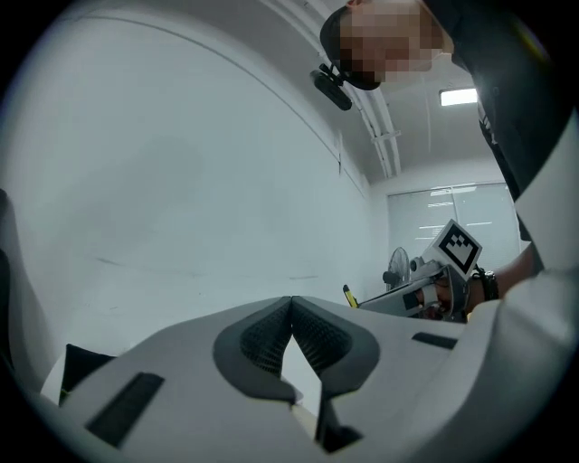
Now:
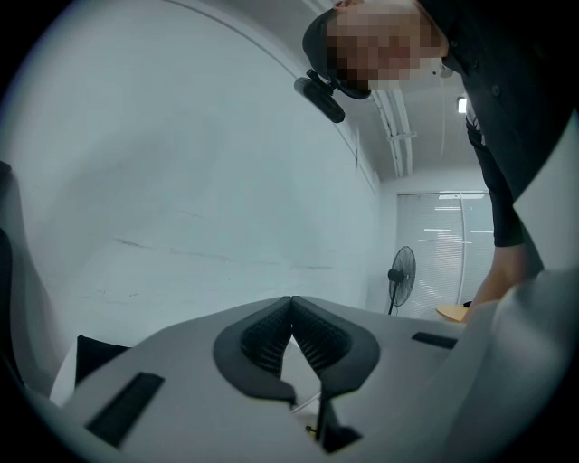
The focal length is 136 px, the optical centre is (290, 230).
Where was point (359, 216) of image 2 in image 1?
[346, 220]
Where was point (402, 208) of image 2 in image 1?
[393, 208]
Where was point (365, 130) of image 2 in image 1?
[349, 134]
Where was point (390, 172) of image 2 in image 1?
[378, 173]
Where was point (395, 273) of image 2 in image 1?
[390, 275]
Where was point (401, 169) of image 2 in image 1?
[389, 169]
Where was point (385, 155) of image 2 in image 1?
[373, 157]
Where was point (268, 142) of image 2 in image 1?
[236, 155]
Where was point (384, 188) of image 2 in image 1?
[373, 190]
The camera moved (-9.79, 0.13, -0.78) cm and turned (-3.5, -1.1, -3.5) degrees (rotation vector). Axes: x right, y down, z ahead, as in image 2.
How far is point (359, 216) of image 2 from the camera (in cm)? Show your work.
Match in image 1: (346, 220)
Lens distortion: small
Without the rotation = (346, 220) rotated by (3.5, 1.1, 3.5) degrees = (350, 215)
Shift in x = 350 - 359 = -9 px, too small to triangulate
Depth by eye ~ 123.4 cm
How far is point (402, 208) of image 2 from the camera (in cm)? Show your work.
Match in image 1: (393, 208)
Lens distortion: too large to triangulate
Depth by eye ~ 194.6 cm
